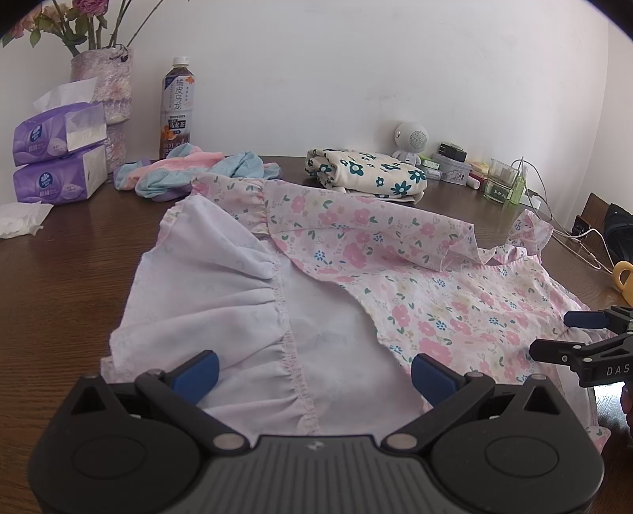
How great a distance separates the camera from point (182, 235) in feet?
0.612

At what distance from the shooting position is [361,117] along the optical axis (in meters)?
0.600

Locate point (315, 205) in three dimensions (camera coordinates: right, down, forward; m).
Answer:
(-0.001, -0.069, 0.244)

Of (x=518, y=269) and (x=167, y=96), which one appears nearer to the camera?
(x=518, y=269)

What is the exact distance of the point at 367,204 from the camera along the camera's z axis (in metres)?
0.234

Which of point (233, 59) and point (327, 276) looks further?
point (233, 59)

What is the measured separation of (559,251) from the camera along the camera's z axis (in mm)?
465

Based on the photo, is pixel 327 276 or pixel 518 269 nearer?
pixel 327 276

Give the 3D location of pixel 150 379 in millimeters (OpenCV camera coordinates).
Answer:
(-55, 31, 83)

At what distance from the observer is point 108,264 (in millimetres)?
209

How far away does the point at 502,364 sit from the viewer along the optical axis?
181 mm

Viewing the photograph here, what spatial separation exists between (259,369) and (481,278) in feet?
0.838

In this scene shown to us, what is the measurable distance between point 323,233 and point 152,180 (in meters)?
0.235

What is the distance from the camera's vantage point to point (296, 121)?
22.29 inches

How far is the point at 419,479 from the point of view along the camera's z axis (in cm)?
4.6

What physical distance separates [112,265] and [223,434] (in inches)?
8.58

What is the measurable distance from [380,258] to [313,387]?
0.487 ft

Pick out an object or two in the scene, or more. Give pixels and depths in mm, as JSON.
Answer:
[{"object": "tea bottle", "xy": [176, 111], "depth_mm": 414}]
